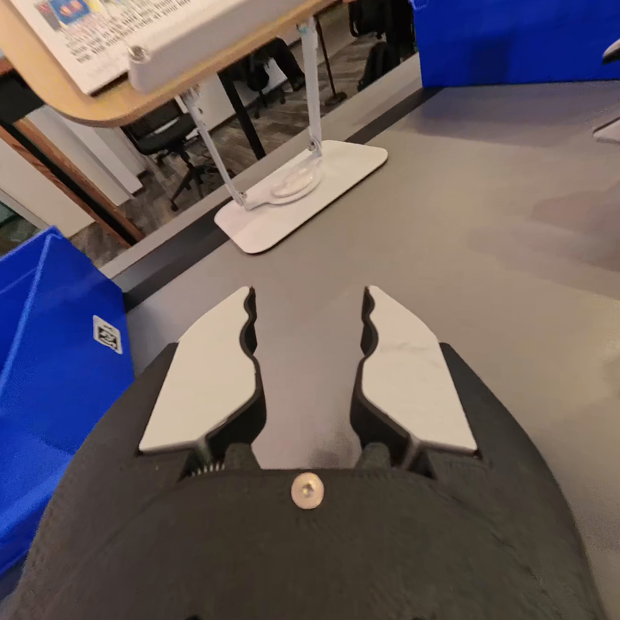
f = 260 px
What's the depth to the spot at pixel (112, 177)?
A) 304.5cm
B) 152.3cm
C) 76.1cm
D) 609.0cm
Answer: A
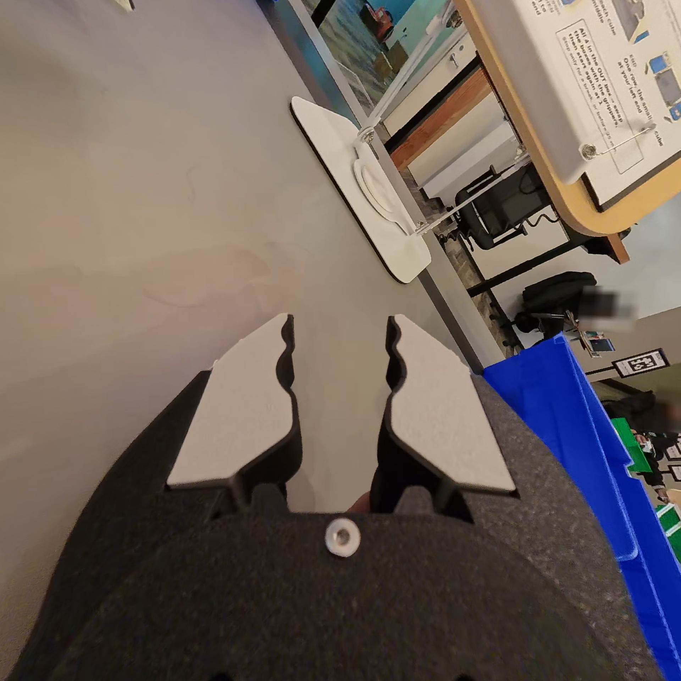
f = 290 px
What's the depth to the spot at pixel (30, 537)?
A) 7.8cm
B) 14.5cm
Answer: A
